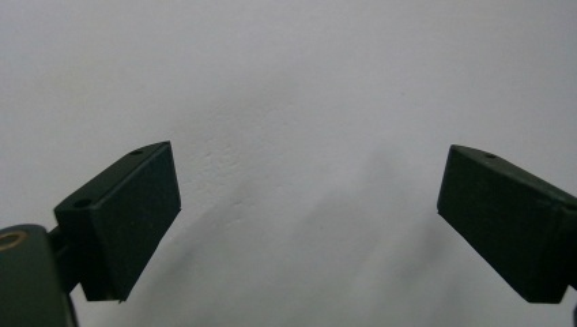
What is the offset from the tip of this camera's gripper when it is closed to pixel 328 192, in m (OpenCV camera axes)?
(0.007, 0.011, 0.016)

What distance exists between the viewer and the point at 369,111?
0.477 ft

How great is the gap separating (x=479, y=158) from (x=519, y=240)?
0.073 feet

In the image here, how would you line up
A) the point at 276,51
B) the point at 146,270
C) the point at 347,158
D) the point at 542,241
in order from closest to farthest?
the point at 542,241 → the point at 146,270 → the point at 347,158 → the point at 276,51

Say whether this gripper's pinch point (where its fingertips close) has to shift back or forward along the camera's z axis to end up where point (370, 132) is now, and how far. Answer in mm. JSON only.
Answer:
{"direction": "forward", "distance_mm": 28}

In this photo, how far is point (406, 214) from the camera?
0.123 metres

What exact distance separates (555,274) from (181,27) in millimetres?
190

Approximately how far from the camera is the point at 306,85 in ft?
0.499

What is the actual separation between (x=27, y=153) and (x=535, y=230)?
18.8 cm

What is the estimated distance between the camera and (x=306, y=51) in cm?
16.2

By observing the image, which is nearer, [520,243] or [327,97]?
[520,243]

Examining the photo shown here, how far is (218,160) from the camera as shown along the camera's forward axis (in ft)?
0.438

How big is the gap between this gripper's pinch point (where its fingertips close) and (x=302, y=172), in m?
0.020

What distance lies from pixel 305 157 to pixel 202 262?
0.062m

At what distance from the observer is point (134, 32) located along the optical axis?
169 millimetres

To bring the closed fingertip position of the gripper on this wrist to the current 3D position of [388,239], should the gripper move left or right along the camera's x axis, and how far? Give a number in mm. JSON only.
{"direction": "right", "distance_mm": 30}

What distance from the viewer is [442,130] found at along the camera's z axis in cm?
14.1

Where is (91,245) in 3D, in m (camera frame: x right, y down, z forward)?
(-0.041, 0.017, 0.061)

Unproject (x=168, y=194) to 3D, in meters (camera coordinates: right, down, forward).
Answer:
(-0.036, 0.009, 0.088)

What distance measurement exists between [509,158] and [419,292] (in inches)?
3.02

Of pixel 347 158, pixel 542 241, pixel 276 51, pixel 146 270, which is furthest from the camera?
pixel 276 51

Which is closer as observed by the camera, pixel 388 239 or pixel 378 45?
pixel 388 239

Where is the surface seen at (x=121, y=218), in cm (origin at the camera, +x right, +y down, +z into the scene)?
(-3.8, 1.2, 6.7)

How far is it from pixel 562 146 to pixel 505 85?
0.039 m

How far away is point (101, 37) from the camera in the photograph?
16.7 centimetres

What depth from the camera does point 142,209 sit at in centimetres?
7.5
